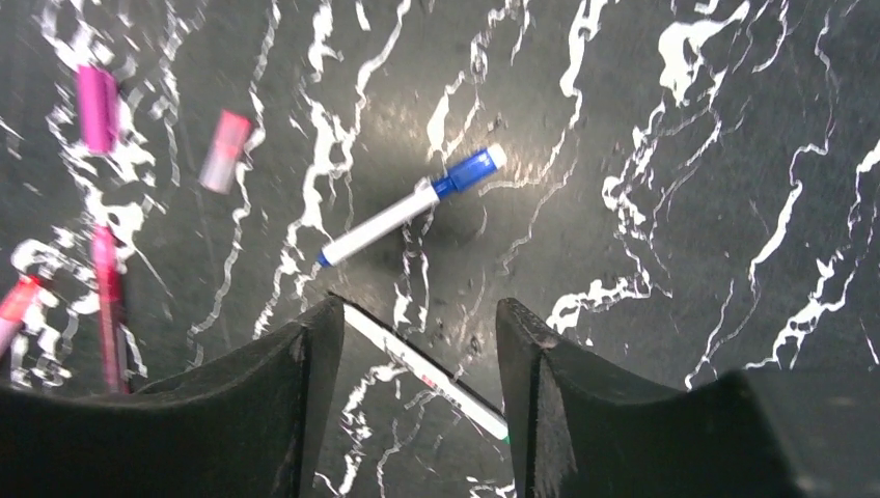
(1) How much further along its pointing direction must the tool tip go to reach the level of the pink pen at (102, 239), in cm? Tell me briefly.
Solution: 7.5 cm from the fingertips.
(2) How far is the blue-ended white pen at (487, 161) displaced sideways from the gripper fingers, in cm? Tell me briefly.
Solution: 3.2 cm to the right.
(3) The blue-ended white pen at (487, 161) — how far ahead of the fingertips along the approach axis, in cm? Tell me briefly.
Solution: 9.7 cm in the pointing direction.
